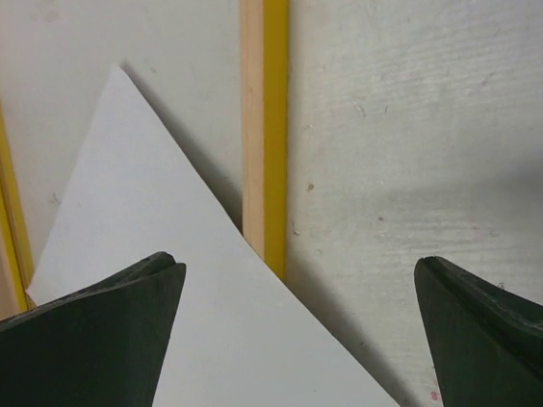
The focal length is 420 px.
Operator: Point (492, 339) — depth in centimetres? No need to be exact.
Robot: 9
Operator: What distance is there between point (340, 325) and point (357, 304) in centimetres? No need to be exact.
Robot: 2
Operator: depth from camera for point (340, 325)
Give it in centimetres. No need to be exact.
Robot: 24
Operator: How far from the camera would you say point (265, 125) is in centimetres? No need to be exact.
Robot: 22
Operator: Which of point (357, 304) and point (434, 103) is the camera farther from?
Robot: point (357, 304)
Operator: Depth reading at point (336, 335) in centimetres? No need to be exact.
Robot: 25
Operator: How far back from the lens is point (373, 394) in centimetres? No need to be exact.
Robot: 24
